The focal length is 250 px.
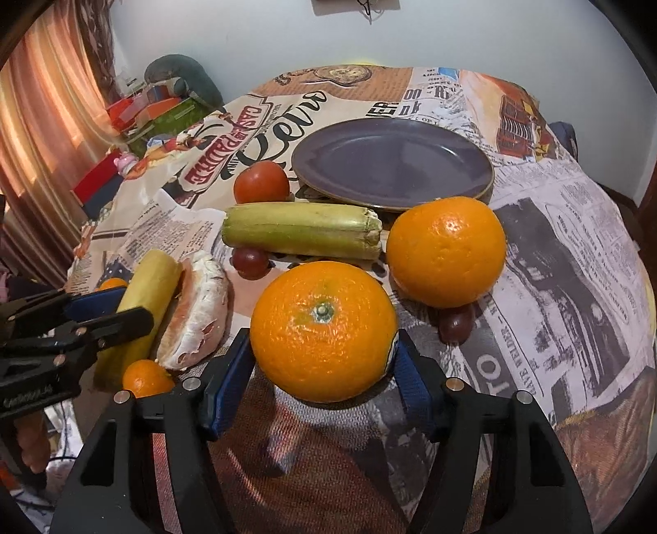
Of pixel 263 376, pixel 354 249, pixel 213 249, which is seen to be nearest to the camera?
pixel 263 376

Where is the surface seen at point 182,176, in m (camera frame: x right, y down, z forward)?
(-0.178, -0.124, 0.276)

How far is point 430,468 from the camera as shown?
8.0cm

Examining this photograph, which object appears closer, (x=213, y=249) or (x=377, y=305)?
(x=377, y=305)

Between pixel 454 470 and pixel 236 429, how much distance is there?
0.10 meters

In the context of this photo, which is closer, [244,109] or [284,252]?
[284,252]

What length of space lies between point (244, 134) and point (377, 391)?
417 millimetres

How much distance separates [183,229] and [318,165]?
148 mm

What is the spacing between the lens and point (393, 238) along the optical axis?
12.7cm

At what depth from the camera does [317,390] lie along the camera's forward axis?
85mm

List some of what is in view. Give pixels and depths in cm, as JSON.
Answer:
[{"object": "green banana", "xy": [302, 230], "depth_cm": 15.2}, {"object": "red tomato", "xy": [262, 182], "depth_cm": 18.6}, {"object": "empty purple plate", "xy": [394, 164], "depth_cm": 22.0}]

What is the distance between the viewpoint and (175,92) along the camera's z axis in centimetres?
104.2

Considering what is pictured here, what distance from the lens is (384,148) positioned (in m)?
0.24

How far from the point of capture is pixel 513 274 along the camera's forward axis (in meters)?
0.13

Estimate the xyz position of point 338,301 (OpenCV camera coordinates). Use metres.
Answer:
(0.006, 0.010, 0.091)

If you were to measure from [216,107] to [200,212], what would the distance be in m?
1.51

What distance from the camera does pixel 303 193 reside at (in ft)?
0.73

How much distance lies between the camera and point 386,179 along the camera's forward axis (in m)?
0.21
